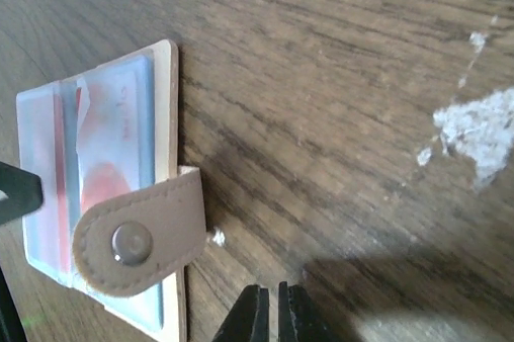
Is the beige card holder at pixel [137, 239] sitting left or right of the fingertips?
Left.

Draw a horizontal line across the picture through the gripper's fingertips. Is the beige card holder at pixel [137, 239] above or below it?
Above.

